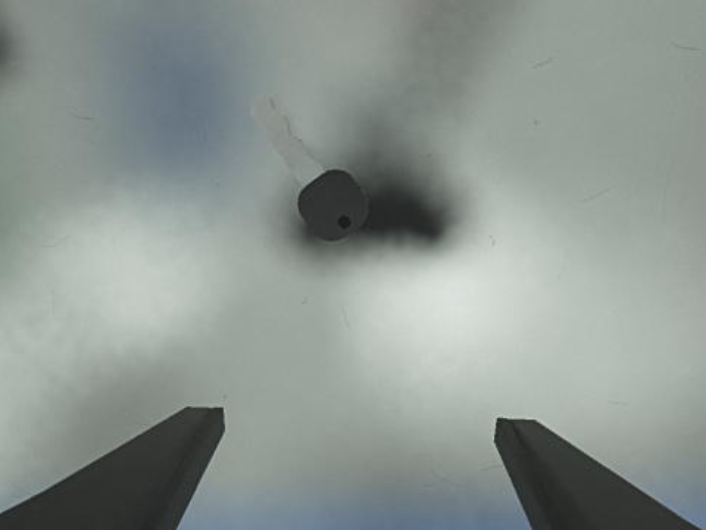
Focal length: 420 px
Looking at point [365, 523] and the key @ [316, 183], the camera sits closer to the key @ [316, 183].
The z-distance from the camera to point [614, 147] is 123 millimetres.
The distance from point [44, 312] to the key @ [316, 183] is 109 millimetres.
Seen from the camera, point [497, 133] lies at a depth of 123 millimetres.
Point [337, 53] and point [297, 448] differ in depth, and the closer of them is point [337, 53].
